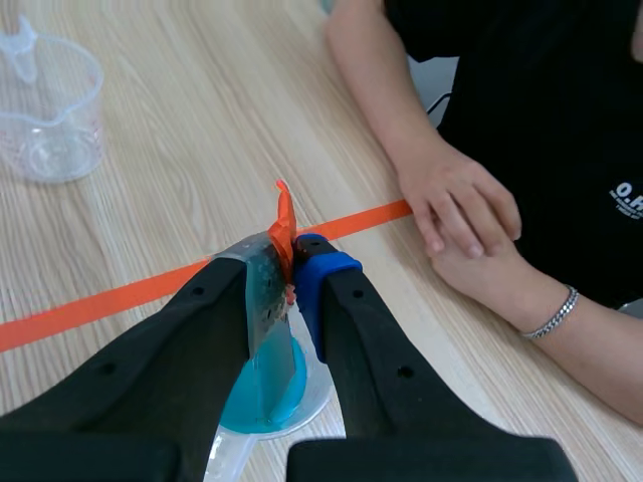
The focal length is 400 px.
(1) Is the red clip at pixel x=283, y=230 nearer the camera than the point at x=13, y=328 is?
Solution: Yep.
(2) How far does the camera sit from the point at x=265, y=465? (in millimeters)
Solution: 268
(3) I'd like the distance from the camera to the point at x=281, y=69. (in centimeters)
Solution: 50.1
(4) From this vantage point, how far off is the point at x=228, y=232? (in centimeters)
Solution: 35.6
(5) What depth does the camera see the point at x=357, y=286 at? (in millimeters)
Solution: 94
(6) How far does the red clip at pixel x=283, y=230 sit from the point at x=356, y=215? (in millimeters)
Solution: 289
